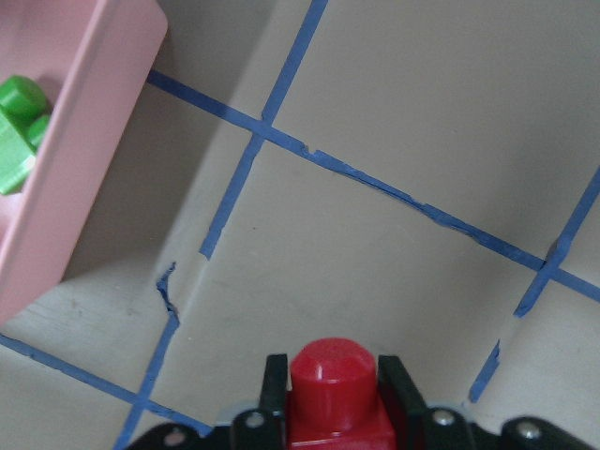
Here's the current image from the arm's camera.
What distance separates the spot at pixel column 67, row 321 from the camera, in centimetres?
33.8 cm or so.
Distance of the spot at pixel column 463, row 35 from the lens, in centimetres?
The camera is 29.5 cm from the spot at pixel column 463, row 35.
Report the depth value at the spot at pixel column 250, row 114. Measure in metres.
The spot at pixel column 250, row 114 sits about 0.308 m away.
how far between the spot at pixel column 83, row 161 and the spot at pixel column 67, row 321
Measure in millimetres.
My estimate is 142 mm.
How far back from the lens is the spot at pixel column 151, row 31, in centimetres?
Somewhere near 27.0 cm.
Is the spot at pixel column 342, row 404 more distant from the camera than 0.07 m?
Yes.
